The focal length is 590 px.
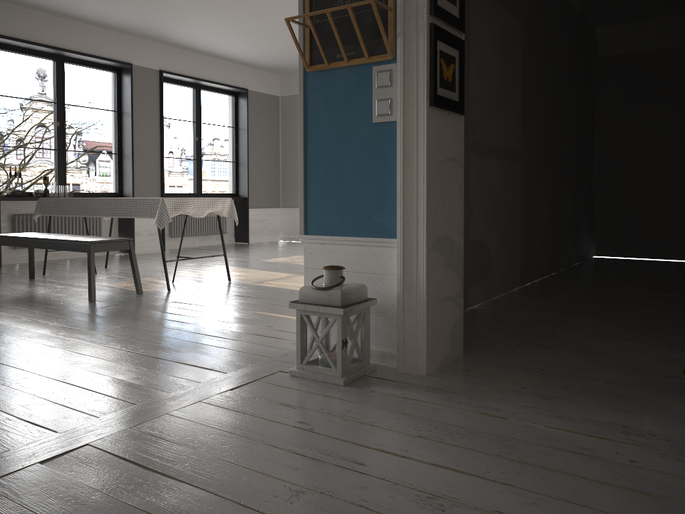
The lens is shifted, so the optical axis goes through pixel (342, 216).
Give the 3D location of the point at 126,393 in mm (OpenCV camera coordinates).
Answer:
(-863, 707, 2361)

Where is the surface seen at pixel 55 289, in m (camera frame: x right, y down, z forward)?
(-2.46, 0.63, 5.08)

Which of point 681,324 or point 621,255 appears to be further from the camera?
point 621,255

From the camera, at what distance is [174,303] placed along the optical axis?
4402 mm

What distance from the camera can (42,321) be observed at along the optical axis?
3.76m

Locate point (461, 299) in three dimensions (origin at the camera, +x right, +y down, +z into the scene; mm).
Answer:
(589, 409, 2917)

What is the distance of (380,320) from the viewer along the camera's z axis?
2.74 metres

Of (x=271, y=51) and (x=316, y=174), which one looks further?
(x=271, y=51)

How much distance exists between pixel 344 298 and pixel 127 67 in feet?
22.2

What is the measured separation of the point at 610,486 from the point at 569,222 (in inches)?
212

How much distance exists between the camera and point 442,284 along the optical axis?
2.72 meters

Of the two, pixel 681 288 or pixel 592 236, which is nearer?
pixel 681 288

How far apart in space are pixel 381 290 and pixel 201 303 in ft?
6.80

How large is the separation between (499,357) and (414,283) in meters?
0.67

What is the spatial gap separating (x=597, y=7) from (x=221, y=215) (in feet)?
16.4

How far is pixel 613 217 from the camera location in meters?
7.71

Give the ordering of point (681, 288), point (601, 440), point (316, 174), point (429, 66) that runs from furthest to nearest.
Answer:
point (681, 288) → point (316, 174) → point (429, 66) → point (601, 440)

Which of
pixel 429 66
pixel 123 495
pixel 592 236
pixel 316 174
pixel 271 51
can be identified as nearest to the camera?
pixel 123 495

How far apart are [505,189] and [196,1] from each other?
163 inches

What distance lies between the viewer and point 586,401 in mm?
2265

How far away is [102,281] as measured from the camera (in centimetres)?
557

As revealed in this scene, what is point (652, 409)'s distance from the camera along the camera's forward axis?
218 cm

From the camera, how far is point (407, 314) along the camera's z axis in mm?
2631
